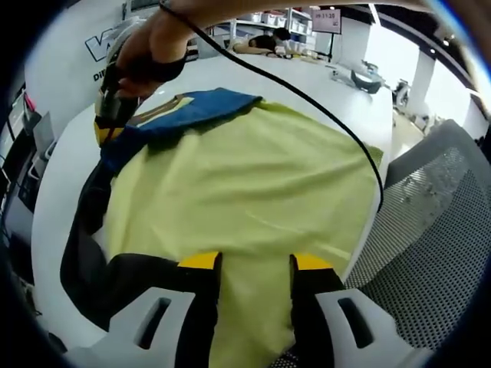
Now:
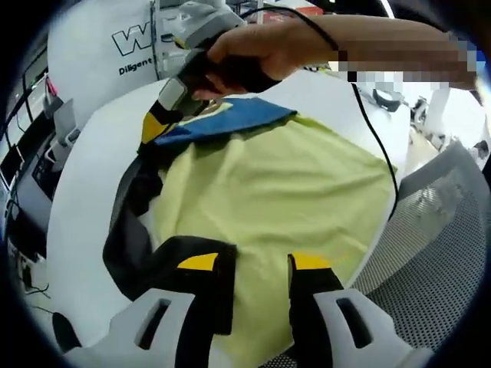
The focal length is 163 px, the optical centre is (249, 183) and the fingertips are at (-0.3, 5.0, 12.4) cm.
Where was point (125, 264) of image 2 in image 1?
[80, 285]
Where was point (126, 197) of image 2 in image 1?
[77, 215]
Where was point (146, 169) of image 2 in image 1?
[98, 180]
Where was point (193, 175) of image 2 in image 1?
[143, 180]
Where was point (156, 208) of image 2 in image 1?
[107, 221]
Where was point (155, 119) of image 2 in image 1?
[97, 125]
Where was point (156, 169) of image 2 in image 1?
[110, 178]
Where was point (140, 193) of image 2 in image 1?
[91, 209]
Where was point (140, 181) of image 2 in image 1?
[90, 195]
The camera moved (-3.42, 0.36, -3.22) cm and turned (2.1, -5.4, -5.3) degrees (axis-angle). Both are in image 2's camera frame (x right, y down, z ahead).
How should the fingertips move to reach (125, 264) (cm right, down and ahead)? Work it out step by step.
Match in image 1: (80, 285)
Lens distortion: too large to triangulate
Depth by eye ≈ 9.5 cm
Right of the camera ≈ -10.5 cm
Down from the camera ≈ 6.9 cm
From the fingertips = (right, down, depth) - fingertips = (-10.5, 6.9, 9.5) - (-0.3, 5.0, 12.4) = (-10.2, 1.9, -2.9) cm
Would closing now pinch that exact spot? no
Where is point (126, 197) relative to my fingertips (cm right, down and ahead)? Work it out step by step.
Match in image 1: (77, 215)
Lens distortion: too large to triangulate
Depth by eye ≈ 14.0 cm
Right of the camera ≈ -13.3 cm
Down from the camera ≈ 1.5 cm
From the fingertips = (right, down, depth) - fingertips = (-13.3, 1.5, 14.0) - (-0.3, 5.0, 12.4) = (-13.0, -3.5, 1.6) cm
Would closing now pinch that exact spot? no
